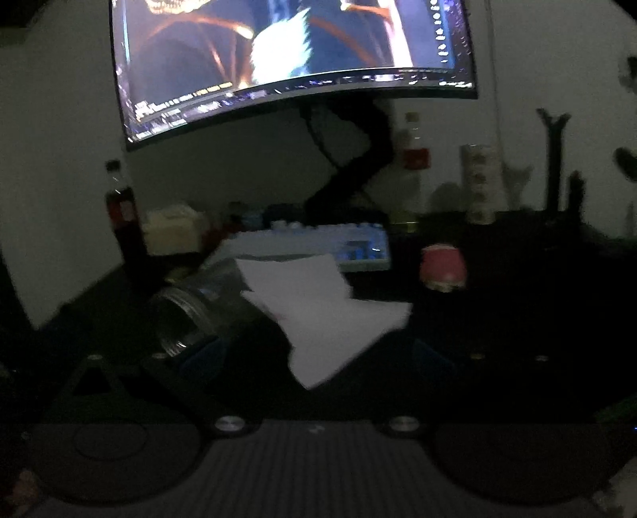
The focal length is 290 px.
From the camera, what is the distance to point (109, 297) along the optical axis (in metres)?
0.46

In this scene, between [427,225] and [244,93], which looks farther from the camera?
[427,225]

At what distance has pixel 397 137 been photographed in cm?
61.8

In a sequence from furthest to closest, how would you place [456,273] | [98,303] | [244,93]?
[98,303] → [244,93] → [456,273]

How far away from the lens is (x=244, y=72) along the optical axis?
14.69 inches

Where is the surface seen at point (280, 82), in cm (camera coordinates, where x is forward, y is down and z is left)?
(37.7, -26.8, 5.1)

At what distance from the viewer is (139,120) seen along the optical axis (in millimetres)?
416

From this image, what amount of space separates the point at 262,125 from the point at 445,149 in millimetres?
433

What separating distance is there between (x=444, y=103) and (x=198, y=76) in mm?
521

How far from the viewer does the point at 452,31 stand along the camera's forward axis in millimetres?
304

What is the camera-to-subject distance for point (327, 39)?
13.34 inches

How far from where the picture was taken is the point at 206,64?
0.37 m

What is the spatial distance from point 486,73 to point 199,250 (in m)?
0.78

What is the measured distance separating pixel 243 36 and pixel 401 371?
1.595 ft

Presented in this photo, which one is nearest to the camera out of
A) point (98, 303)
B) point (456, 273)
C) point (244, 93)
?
point (456, 273)

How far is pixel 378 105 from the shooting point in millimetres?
594

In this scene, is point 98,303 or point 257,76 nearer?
point 257,76

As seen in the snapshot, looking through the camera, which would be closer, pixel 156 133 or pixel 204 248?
pixel 156 133

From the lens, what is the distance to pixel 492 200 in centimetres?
50.4

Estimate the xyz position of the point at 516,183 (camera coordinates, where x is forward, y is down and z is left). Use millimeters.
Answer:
(610, -206, -505)

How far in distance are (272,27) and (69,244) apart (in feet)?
3.58

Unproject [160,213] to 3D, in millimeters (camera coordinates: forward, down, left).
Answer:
(628, -122, 364)

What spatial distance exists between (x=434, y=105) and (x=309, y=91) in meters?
0.36
